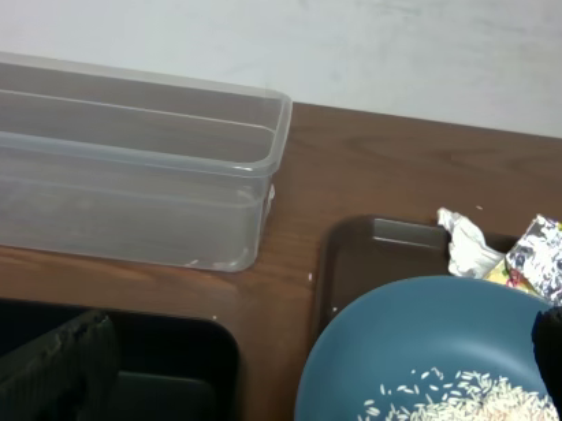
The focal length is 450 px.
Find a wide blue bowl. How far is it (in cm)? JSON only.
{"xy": [446, 323], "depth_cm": 28.9}
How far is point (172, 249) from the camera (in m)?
0.31
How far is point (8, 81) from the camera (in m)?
0.37
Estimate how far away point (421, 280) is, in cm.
29.2
